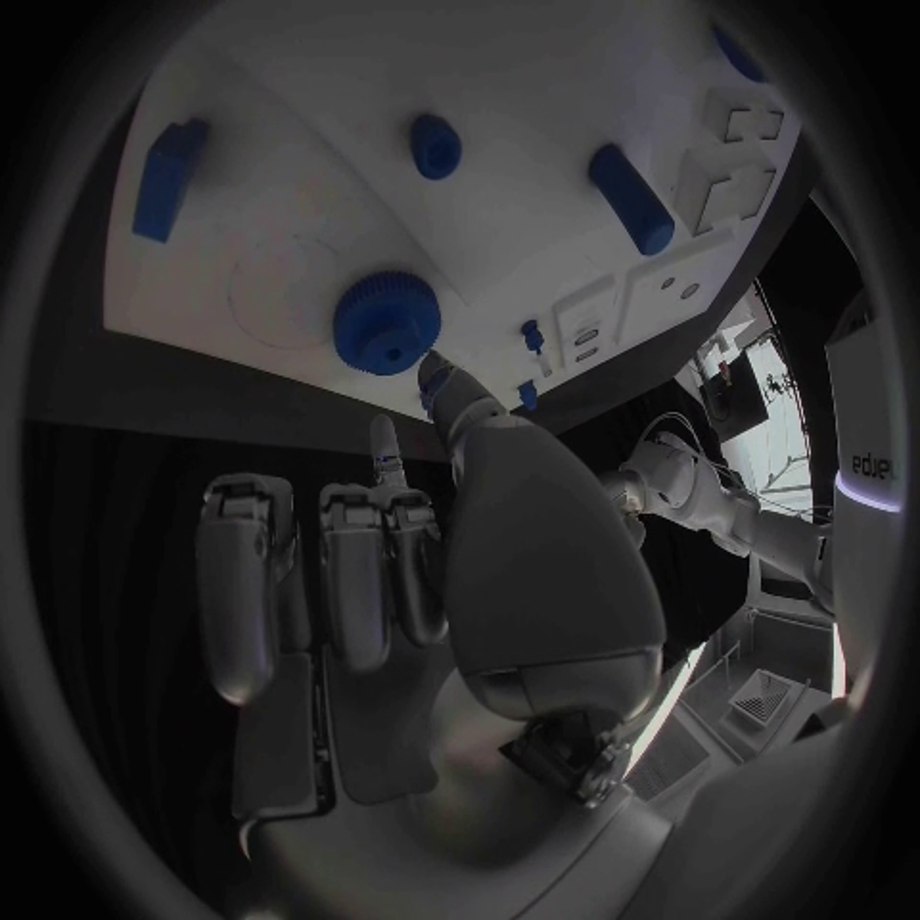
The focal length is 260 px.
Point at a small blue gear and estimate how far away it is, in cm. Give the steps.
Location: (388, 321)
Edges: (387, 273), (387, 374)
Apparent span = 374 - 273 = 101 px
Actual span ≈ 4.4 cm
Distance = focal length · actual span / apparent span = 260 · 4.4 / 101 = 11.3 cm
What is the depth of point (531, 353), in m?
0.227
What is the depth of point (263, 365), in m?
0.126
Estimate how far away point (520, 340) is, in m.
0.202
